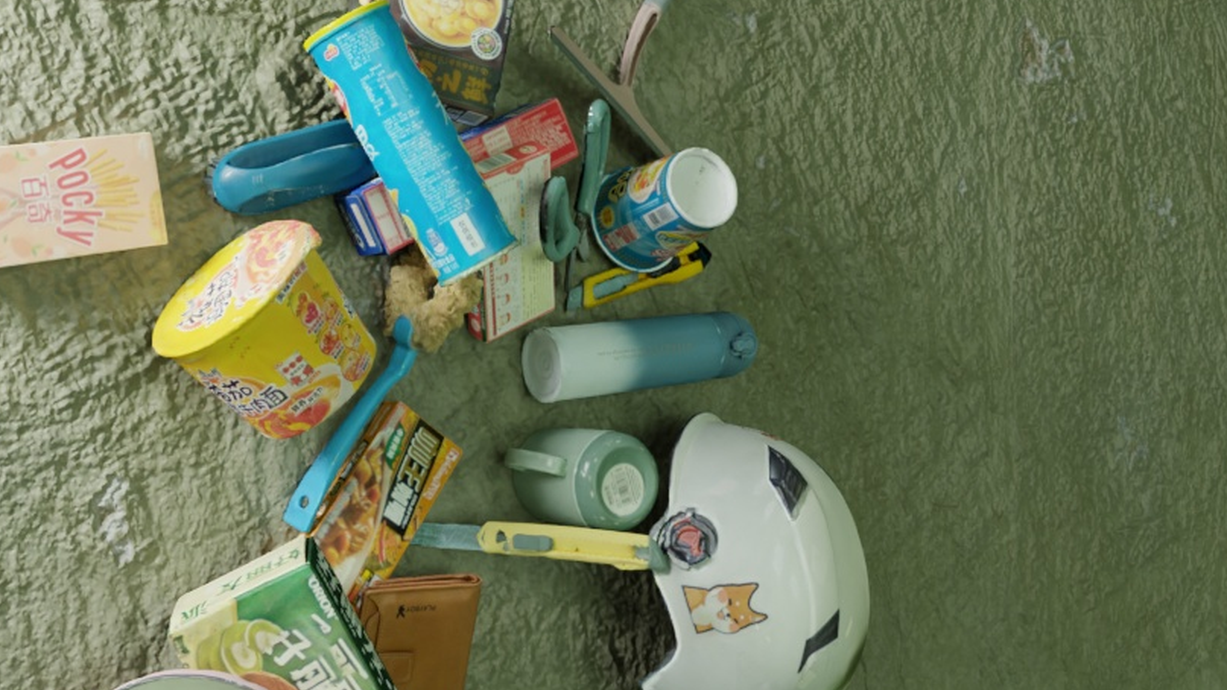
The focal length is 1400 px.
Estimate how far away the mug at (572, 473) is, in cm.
115.2
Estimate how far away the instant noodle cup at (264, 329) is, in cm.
101.5
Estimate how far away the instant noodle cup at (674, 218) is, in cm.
121.0
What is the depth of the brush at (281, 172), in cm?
106.3
